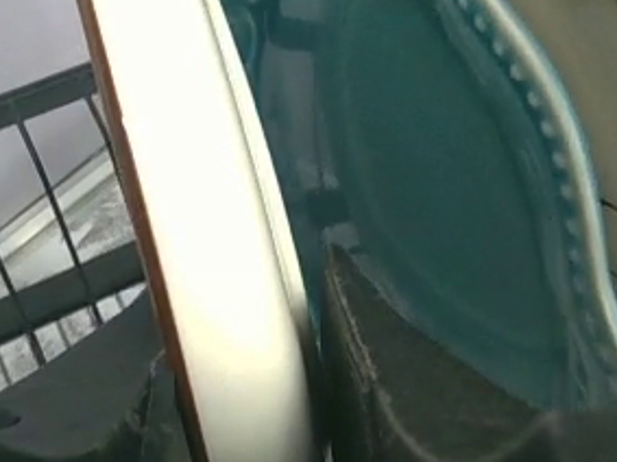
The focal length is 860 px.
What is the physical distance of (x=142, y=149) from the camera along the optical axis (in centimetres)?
8.3

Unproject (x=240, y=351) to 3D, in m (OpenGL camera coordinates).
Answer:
(-0.007, -0.012, -0.088)

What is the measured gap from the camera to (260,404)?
0.291 ft

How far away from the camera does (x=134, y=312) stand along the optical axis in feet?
0.36

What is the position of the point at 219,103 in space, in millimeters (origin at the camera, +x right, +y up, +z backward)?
(-9, 13, -86)

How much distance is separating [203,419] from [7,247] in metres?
0.47

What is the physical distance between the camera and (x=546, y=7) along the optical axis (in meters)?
0.16

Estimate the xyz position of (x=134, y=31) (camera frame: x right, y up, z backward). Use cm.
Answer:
(-1.7, 2.0, -8.3)

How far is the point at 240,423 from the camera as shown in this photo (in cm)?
8.8

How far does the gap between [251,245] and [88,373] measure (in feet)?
0.07

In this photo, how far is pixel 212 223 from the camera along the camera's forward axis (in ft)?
0.28

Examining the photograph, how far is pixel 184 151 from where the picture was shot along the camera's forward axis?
8.4 cm

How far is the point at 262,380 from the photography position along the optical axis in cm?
8.9

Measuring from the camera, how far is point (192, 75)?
0.09 m
